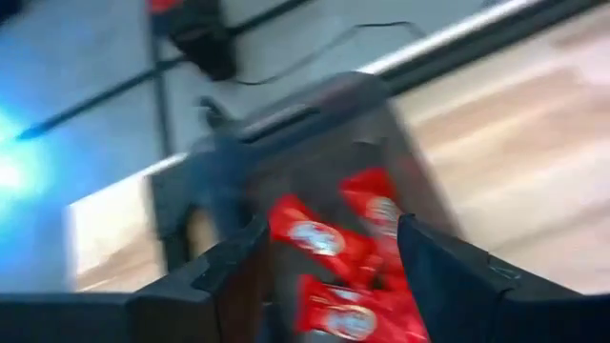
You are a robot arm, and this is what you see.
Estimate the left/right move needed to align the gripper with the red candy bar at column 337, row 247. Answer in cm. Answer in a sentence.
The horizontal offset in the image from the tool tip to the red candy bar at column 337, row 247 is 1.1 cm right.
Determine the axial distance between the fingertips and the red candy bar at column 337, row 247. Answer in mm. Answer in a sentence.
Moving straight along its axis, the tool tip reaches the level of the red candy bar at column 337, row 247 after 90 mm.
